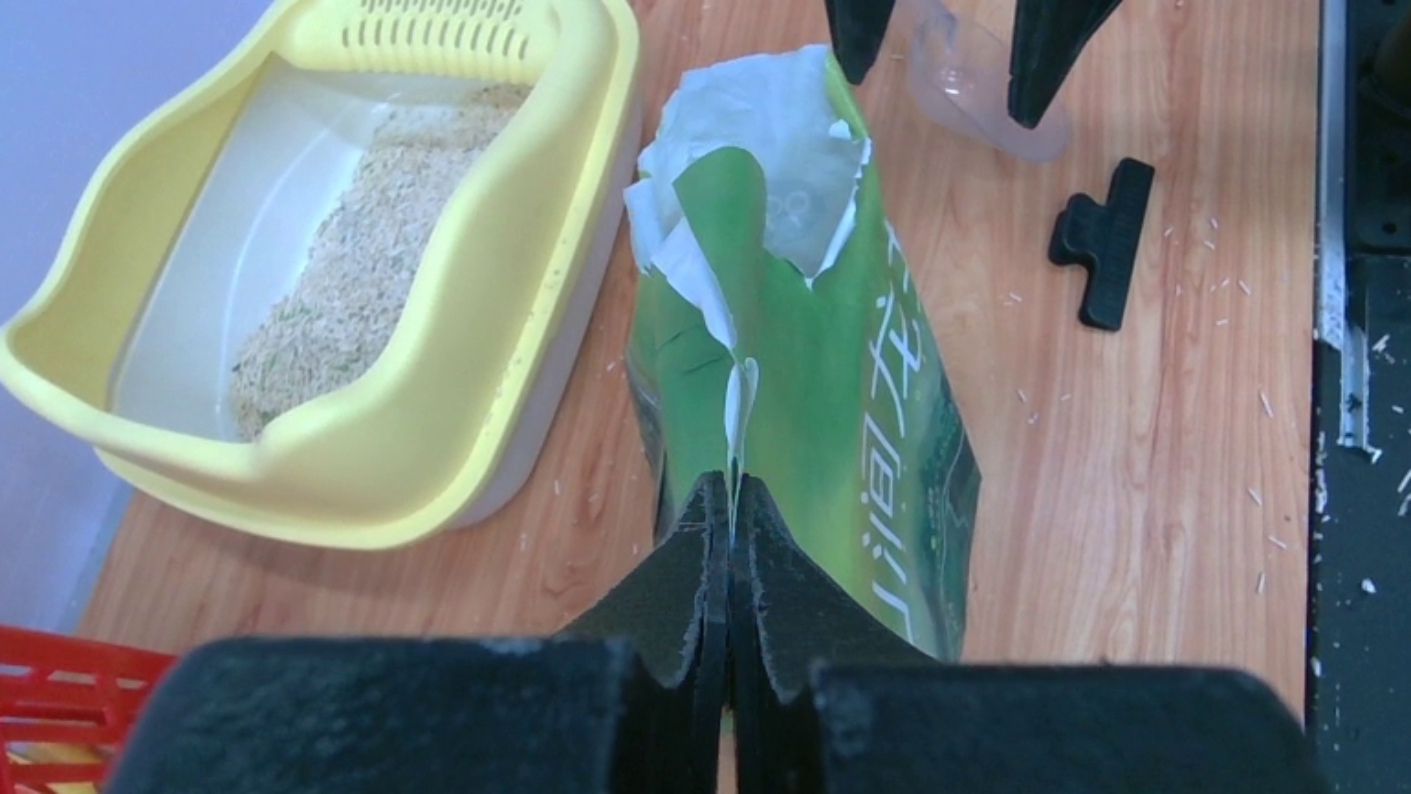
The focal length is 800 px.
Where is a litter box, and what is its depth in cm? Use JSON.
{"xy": [396, 457], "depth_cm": 35.5}
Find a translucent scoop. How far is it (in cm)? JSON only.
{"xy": [959, 57], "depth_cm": 49.3}
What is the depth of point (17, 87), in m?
0.483
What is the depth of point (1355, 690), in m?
0.342
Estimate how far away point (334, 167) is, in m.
0.571
